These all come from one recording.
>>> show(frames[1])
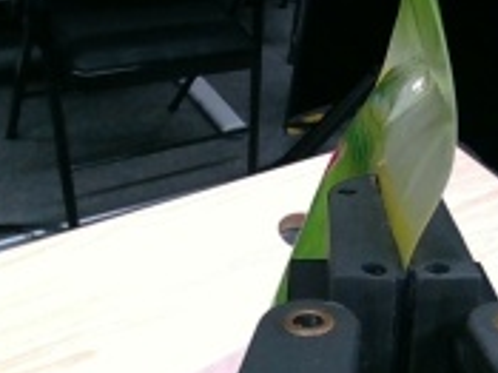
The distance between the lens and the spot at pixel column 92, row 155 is 160 cm.
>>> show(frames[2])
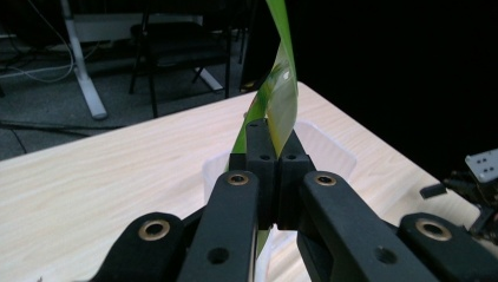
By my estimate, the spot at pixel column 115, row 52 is 191 cm from the camera.
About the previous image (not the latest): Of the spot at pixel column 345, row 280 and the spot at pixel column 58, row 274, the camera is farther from the spot at pixel column 58, row 274.
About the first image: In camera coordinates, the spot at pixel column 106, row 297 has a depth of 46 cm.
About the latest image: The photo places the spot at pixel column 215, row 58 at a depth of 127 cm.
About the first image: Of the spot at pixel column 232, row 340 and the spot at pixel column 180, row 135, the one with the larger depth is the spot at pixel column 180, row 135.
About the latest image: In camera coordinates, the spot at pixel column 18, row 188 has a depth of 37 cm.
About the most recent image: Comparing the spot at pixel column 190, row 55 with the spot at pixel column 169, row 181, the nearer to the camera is the spot at pixel column 169, row 181.
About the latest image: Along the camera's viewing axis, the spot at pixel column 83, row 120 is 136 cm out.
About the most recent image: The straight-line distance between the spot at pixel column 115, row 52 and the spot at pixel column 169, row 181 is 187 cm.
